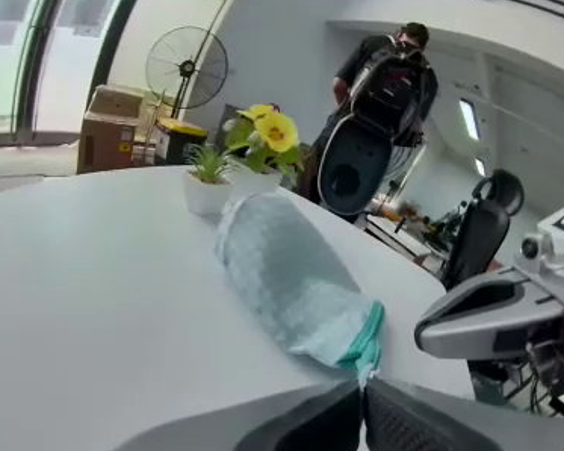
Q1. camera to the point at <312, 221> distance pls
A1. Approximately 45.3 centimetres.

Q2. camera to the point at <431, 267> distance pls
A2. Approximately 339.6 centimetres.

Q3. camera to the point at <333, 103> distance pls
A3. Approximately 333.1 centimetres.

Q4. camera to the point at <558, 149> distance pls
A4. Approximately 160.4 centimetres.

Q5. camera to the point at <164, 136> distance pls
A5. Approximately 206.3 centimetres.

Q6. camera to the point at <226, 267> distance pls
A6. Approximately 23.8 centimetres.

